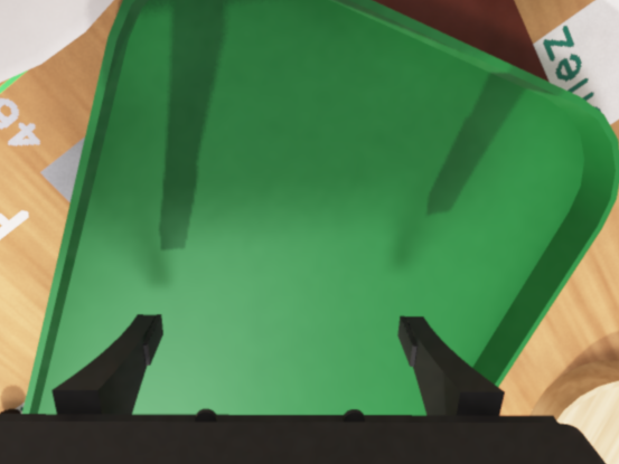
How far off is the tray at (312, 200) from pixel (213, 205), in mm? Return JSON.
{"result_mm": 36}
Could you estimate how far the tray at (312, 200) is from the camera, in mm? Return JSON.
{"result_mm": 176}
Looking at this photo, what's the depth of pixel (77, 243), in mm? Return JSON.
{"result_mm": 166}
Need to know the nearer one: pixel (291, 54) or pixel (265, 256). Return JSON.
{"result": "pixel (291, 54)"}
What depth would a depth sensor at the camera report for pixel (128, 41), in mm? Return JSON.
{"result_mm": 148}
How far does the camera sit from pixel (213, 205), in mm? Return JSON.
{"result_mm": 171}
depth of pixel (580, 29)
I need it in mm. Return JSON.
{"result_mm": 170}
